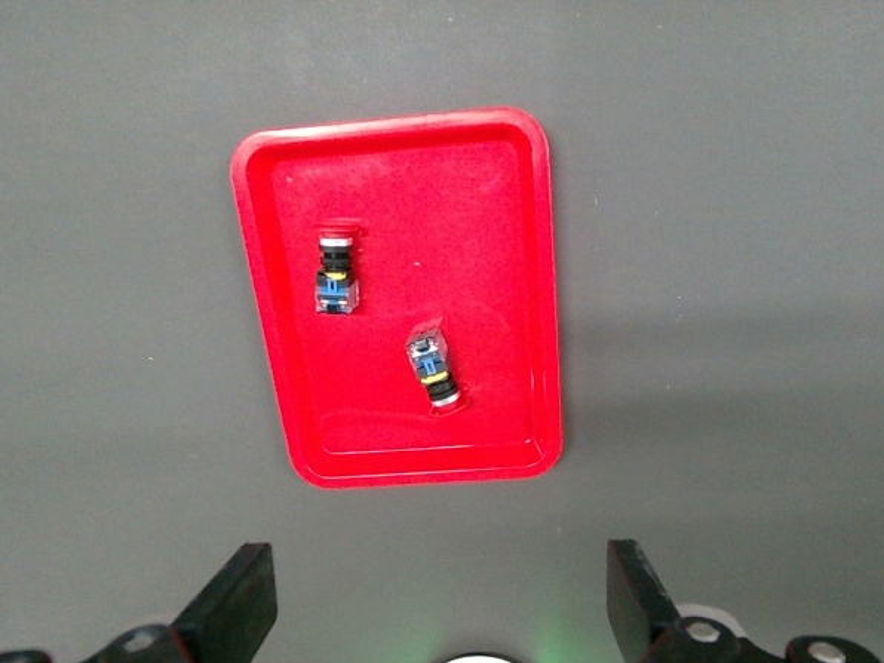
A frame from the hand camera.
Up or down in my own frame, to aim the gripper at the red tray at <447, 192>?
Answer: up
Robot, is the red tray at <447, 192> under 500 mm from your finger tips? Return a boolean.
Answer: true
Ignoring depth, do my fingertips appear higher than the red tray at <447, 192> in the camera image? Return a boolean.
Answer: false
